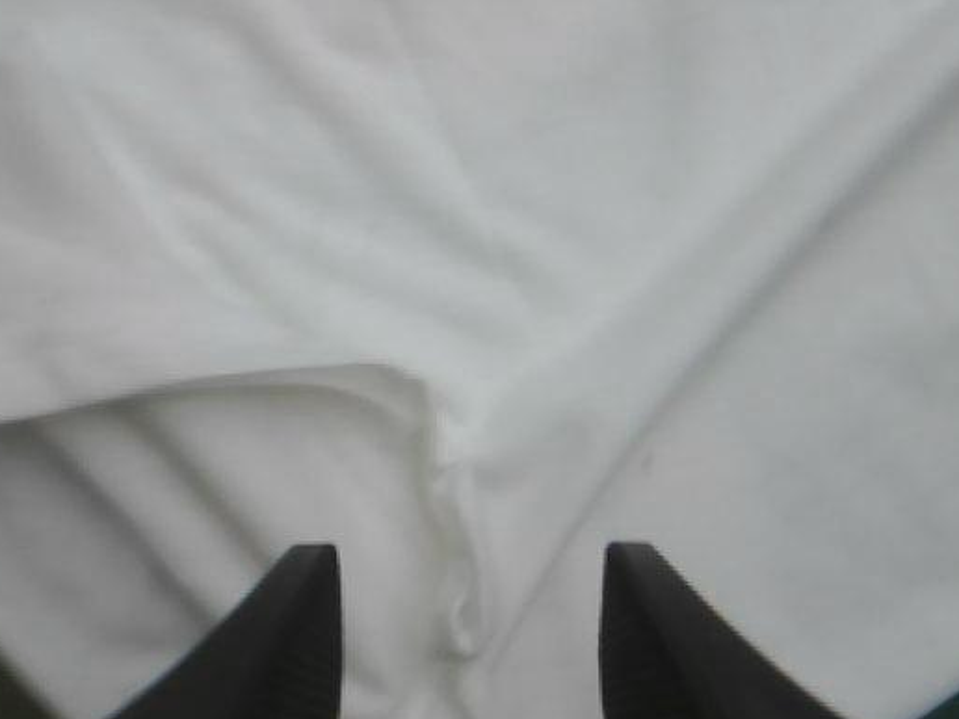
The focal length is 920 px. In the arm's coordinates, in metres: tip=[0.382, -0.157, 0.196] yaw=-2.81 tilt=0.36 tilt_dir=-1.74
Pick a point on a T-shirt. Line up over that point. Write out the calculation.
T-shirt: at (459, 469)
Spot straight below the gripper: (394, 472)
Gap right in the picture ≈ 0.016 m
Gap up in the picture ≈ 0.000 m
Picture right, in the arm's axes = (cos(yaw), sin(yaw)) = (cos(-2.81), sin(-2.81)) = (-0.946, -0.326)
Picture up, in the arm's axes = (-sin(yaw), cos(yaw)) = (0.326, -0.946)
Move = gap right × picture right + gap up × picture up = 0.016 × (-0.946, -0.326) + 0.000 × (0.326, -0.946) = (-0.015, -0.005) m
Target = tip + move = (0.382, -0.157) + (-0.015, -0.005) = (0.367, -0.162) m
Length of the move = √((-0.015)² + (-0.005)²) = 0.016 m
Lined up before the move (within 0.02 m)? 0.016 < 0.02, so yes
